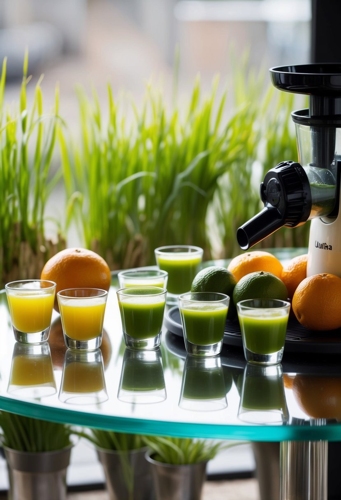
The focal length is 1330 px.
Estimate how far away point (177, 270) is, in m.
1.500
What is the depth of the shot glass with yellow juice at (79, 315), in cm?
133.6
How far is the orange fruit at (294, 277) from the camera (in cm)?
142.4
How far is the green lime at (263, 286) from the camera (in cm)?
134.3
